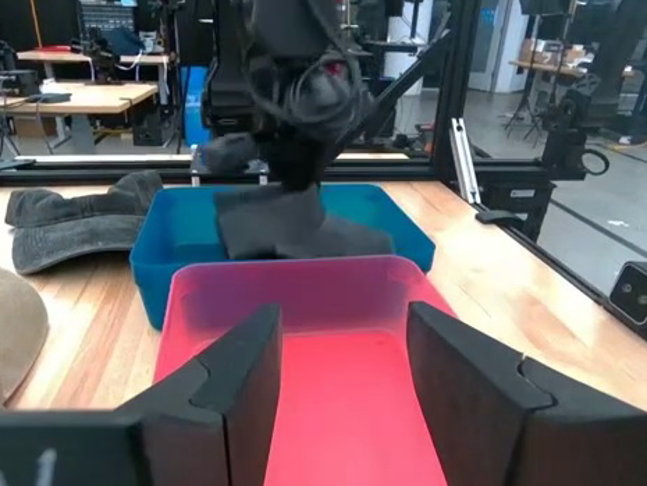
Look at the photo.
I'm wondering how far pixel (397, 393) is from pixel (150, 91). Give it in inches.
87.3 inches.
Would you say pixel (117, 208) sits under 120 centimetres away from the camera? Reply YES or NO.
YES.
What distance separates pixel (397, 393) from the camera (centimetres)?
32.4 centimetres.
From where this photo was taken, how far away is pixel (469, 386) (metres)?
0.074 metres.
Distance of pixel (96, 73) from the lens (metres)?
2.773 metres.
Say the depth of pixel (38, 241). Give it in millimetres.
458 millimetres.
